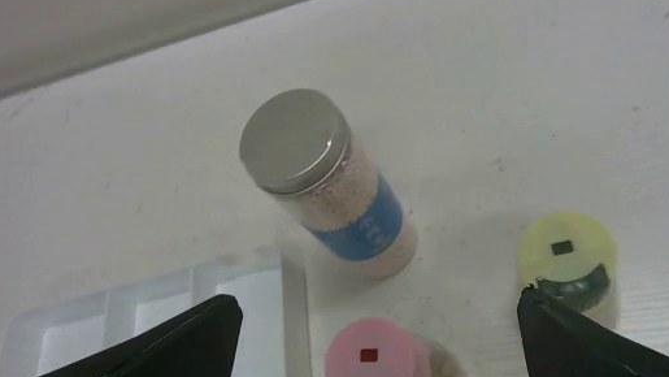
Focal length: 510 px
Q: For the grey-lidded jar, is its width over 1 in?
A: yes
Q: Estimate depth: the pink-capped bottle. Reply in plain English.
A: Its depth is about 9.6 in.
Q: Depth reading at the grey-lidded jar? Reply in plain English.
A: I'd say 10.1 in.
